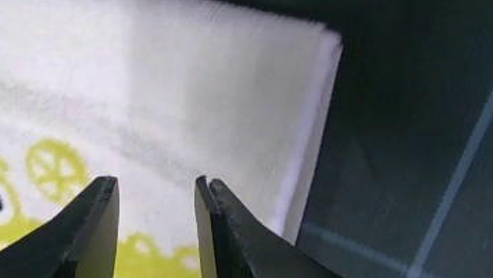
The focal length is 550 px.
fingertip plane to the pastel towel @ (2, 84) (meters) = 0.08
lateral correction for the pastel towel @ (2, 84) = left
